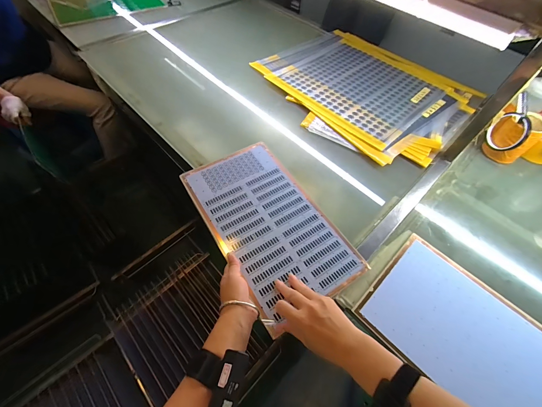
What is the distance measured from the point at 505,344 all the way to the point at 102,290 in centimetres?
113.5

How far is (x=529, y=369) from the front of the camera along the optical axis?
0.420m

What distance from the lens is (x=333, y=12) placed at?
1543 millimetres

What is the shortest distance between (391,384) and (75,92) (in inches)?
61.70

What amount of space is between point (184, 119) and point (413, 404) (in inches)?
30.12

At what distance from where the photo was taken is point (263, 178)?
0.589 m

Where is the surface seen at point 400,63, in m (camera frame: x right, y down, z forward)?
(0.458, -0.493, 0.892)

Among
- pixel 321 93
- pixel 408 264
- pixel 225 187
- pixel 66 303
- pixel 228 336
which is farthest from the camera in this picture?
pixel 66 303

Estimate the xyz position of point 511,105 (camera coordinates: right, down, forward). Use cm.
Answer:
(57.0, -23.2, 60.0)

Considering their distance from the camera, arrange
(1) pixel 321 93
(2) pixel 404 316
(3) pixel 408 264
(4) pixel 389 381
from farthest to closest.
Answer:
1. (1) pixel 321 93
2. (3) pixel 408 264
3. (2) pixel 404 316
4. (4) pixel 389 381

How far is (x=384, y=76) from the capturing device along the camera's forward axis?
2.652 feet

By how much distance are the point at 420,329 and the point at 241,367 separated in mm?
317

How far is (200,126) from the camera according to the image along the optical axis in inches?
28.66

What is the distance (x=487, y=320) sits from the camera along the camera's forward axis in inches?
17.64

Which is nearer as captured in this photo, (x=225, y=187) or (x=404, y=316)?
(x=404, y=316)

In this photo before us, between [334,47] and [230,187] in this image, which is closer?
[230,187]

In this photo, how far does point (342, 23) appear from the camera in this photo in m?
1.518

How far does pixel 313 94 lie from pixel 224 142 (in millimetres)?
300

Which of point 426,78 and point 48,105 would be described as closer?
point 426,78

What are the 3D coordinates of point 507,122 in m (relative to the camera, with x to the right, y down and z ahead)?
(0.555, -0.189, 0.593)

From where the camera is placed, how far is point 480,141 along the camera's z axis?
25.46 inches

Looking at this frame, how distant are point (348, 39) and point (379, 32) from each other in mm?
663

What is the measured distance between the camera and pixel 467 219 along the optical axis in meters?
0.602
